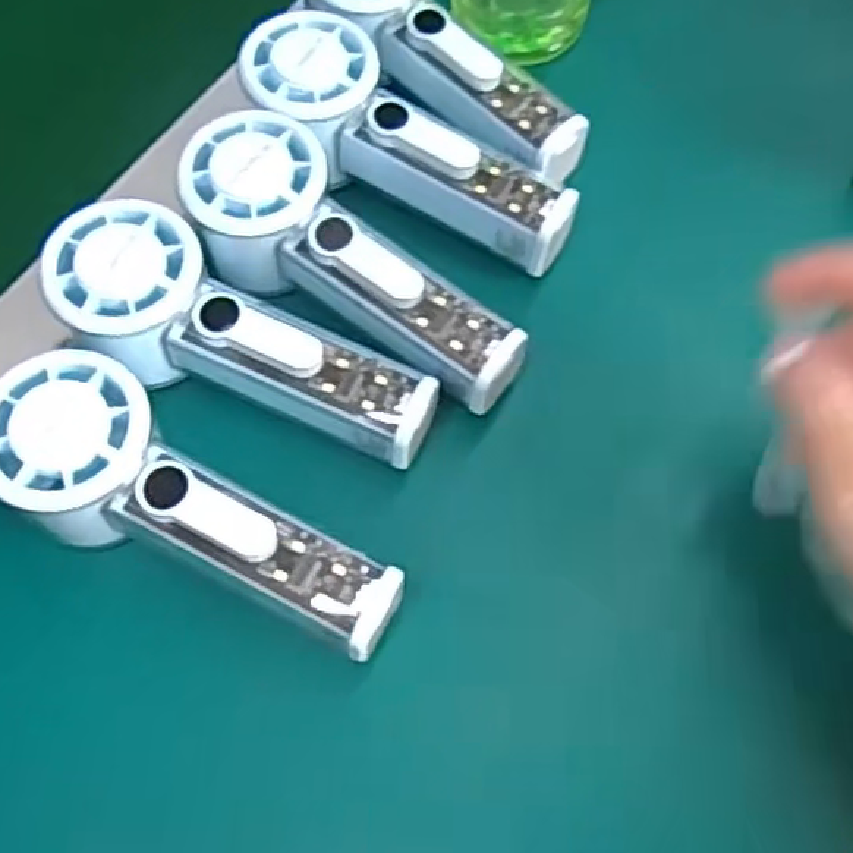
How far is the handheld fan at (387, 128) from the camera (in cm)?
42.3
